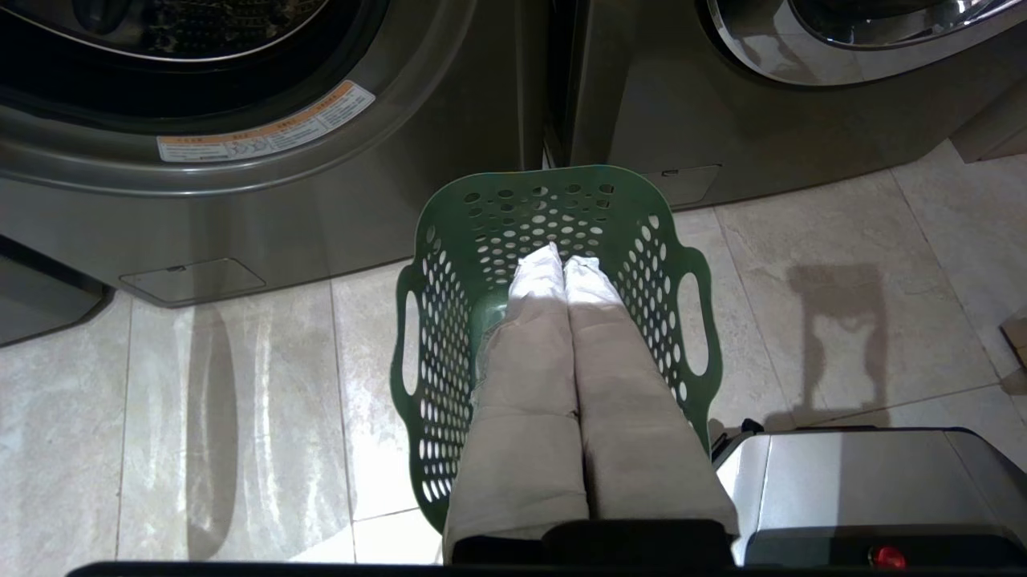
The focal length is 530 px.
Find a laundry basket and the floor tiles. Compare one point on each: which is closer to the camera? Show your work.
Laundry basket: pixel (449, 320), depth ≈ 67.6 cm
Floor tiles: pixel (201, 417), depth ≈ 78.1 cm
Depths: 67.6 < 78.1
Answer: laundry basket
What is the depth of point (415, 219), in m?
0.762
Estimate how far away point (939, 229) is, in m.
0.855
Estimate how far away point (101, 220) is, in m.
0.579
